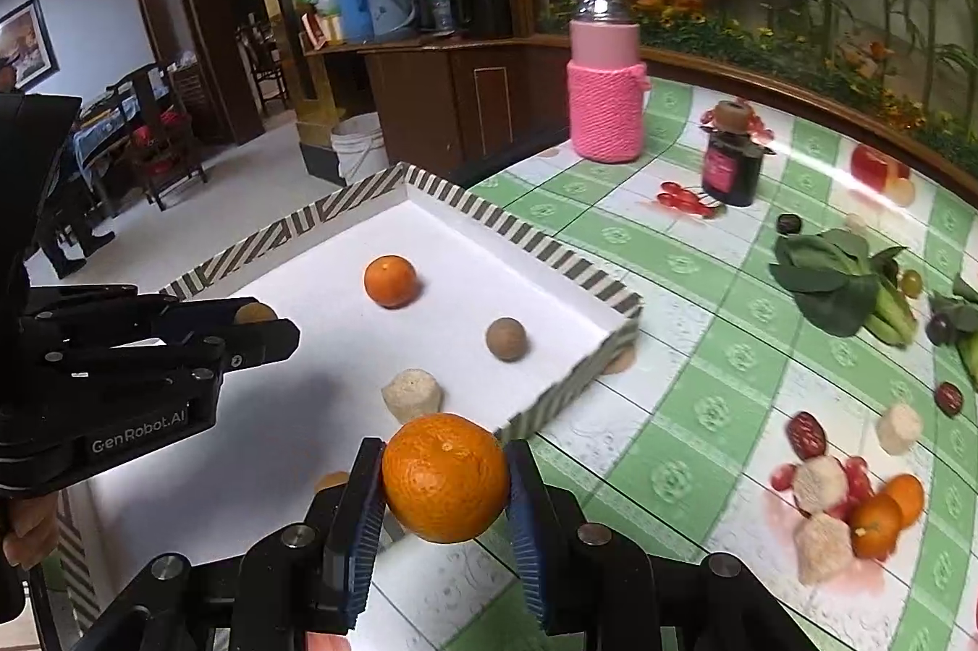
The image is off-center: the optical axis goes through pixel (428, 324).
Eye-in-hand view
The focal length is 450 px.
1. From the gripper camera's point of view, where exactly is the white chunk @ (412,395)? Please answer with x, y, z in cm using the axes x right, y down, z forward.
-1.4, 2.8, 21.1
